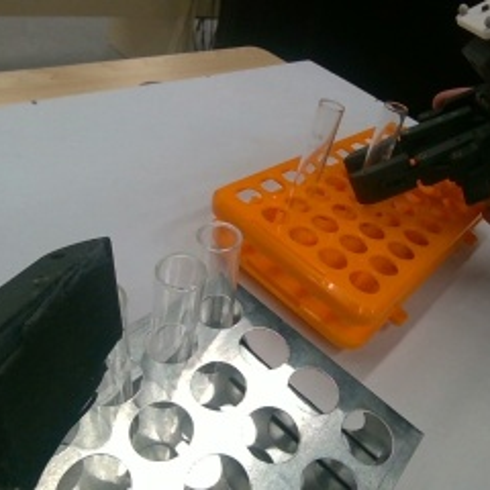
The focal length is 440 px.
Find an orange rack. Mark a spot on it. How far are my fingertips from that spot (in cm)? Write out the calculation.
Where the fingertips would meet: at (329, 252), depth ~ 11.2 cm
Orange rack: at (339, 254), depth ~ 26.0 cm
Ahead = object depth - fingertip depth = 26.0 - 11.2 = 14.8 cm
Right of the fingertips ~ 2.0 cm
Down from the fingertips ~ 0.3 cm
Straight-line distance = sqrt(ahead**2 + right**2 + down**2) = sqrt(14.8**2 + 2.0**2 + 0.3**2) = 14.9 cm
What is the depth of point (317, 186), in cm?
30.9
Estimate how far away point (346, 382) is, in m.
0.164
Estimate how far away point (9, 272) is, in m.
0.248
